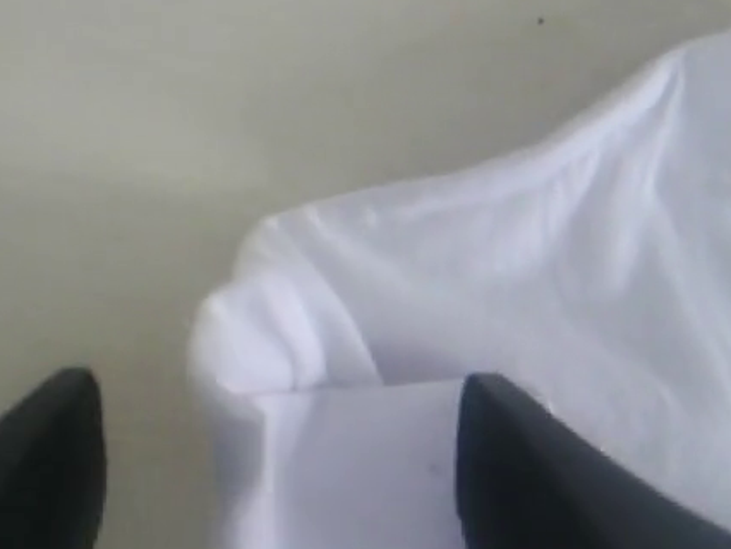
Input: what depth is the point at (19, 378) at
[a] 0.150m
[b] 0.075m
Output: [a]
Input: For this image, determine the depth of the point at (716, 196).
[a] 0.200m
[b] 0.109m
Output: [a]
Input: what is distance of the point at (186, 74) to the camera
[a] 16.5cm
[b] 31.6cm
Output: [a]
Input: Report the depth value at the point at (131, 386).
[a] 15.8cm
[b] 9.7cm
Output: [a]
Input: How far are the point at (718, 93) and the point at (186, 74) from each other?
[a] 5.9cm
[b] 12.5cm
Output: [b]
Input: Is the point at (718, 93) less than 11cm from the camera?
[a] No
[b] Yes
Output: [a]
